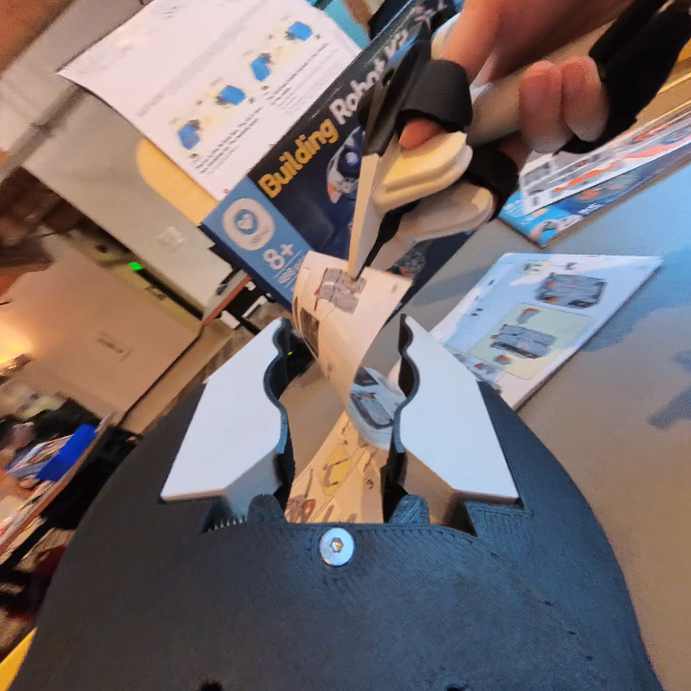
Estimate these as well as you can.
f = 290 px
Estimate depth: the white printed sheet at 209,75. (Unit: mm) Just the number.
Answer: 365
Depth estimate for the spot at pixel 344,323, please. (Unit: mm) Just the number.
Answer: 158
How much farther from the viewer is the blue leaflet at 551,227 than the booklet at 542,329? (Unit: mm) Just the number.
Answer: 59
So how far is the white printed sheet at 209,75 from the booklet at 542,329? (Unit: mm) Just the number.
Answer: 480
Find the distance between the spot at pixel 235,339 and the camera. (Unit: mm) Just the number.
Answer: 4321
